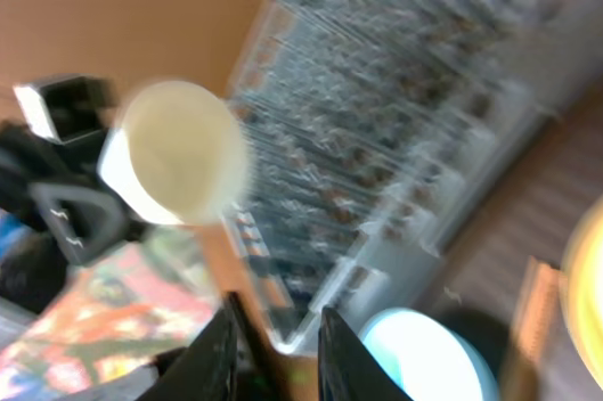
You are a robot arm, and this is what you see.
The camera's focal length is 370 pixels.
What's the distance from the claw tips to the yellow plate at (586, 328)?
25.8 centimetres
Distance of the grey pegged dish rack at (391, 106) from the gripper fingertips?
41.2 centimetres
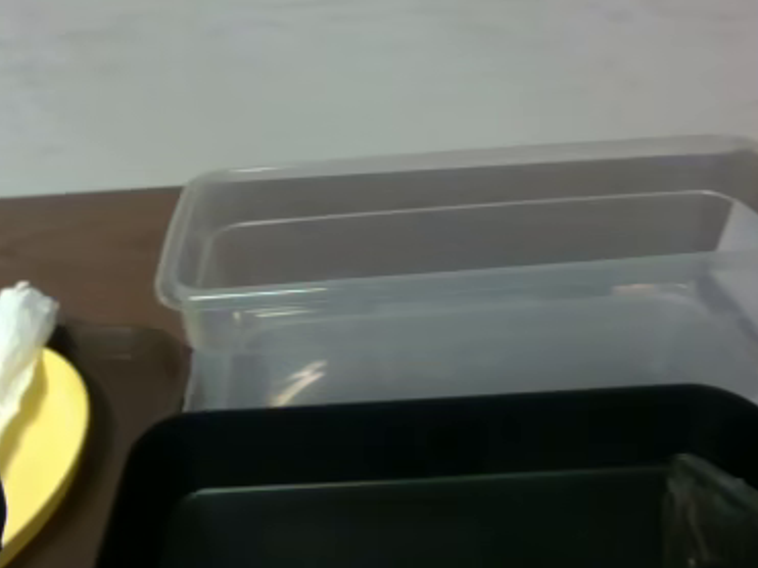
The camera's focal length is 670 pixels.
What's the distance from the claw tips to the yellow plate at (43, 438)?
27.8 centimetres
